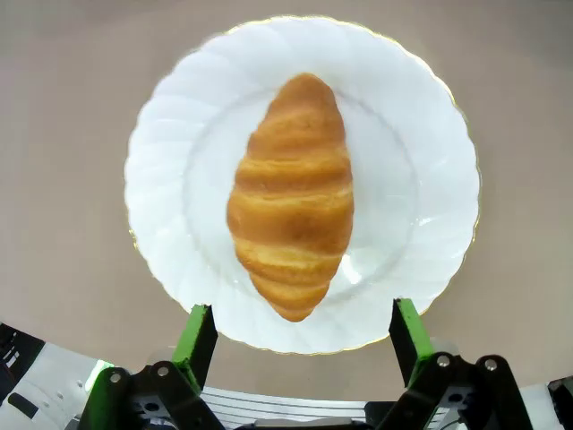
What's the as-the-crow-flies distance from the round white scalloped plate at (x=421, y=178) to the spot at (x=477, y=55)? The estimated distance from the spot at (x=477, y=55) to the round white scalloped plate at (x=421, y=178) is 0.086 m.
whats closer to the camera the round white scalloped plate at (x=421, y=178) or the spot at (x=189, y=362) Between the round white scalloped plate at (x=421, y=178) and the spot at (x=189, y=362), the one more in the foreground is the spot at (x=189, y=362).
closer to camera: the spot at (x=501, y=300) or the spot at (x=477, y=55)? Comparing how far the spot at (x=501, y=300) and the spot at (x=477, y=55) are from the camera, the nearer is the spot at (x=477, y=55).
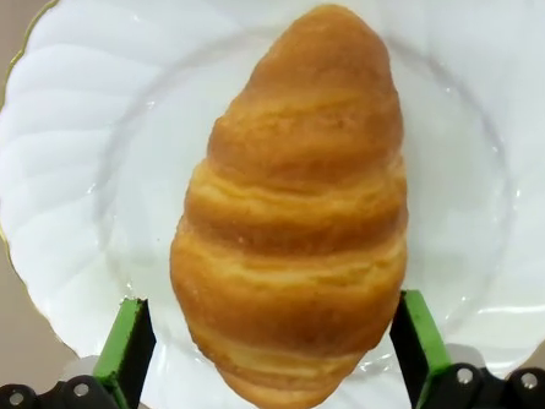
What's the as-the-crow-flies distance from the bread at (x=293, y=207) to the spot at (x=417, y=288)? The estimated distance from the spot at (x=417, y=288) to the bread at (x=293, y=207) is 0.076 m.
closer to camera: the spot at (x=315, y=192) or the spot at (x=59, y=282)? Comparing how far the spot at (x=315, y=192) and the spot at (x=59, y=282) are from the camera, the nearer is the spot at (x=315, y=192).
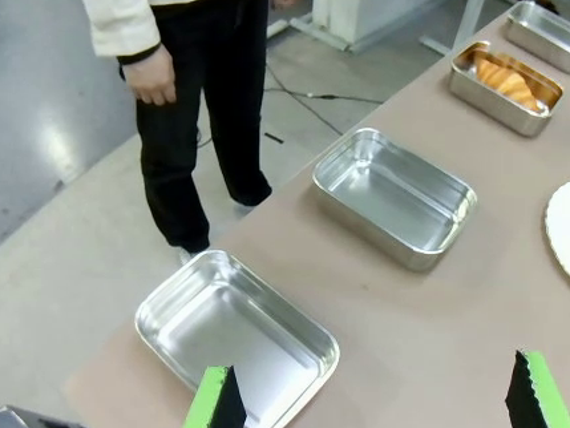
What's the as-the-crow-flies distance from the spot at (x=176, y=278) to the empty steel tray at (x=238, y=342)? The estimated distance from the empty steel tray at (x=238, y=342) to the spot at (x=176, y=278) is 0.093 m.
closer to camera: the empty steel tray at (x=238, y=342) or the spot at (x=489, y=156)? Comparing how far the empty steel tray at (x=238, y=342) and the spot at (x=489, y=156) are from the camera, the nearer is the empty steel tray at (x=238, y=342).
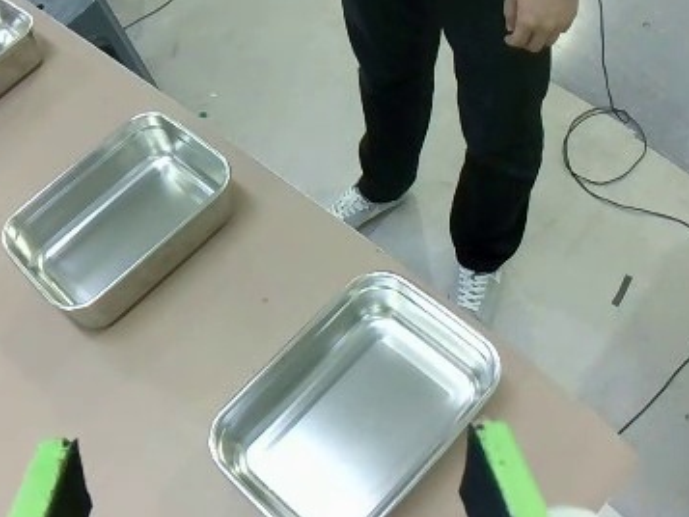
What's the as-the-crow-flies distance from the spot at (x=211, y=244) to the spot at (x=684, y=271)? The estimated distance from the spot at (x=684, y=271) to the spot at (x=211, y=244) is 1.326 m.
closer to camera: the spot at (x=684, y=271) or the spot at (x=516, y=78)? Comparing how far the spot at (x=684, y=271) and the spot at (x=516, y=78) are from the camera, the nearer is the spot at (x=516, y=78).
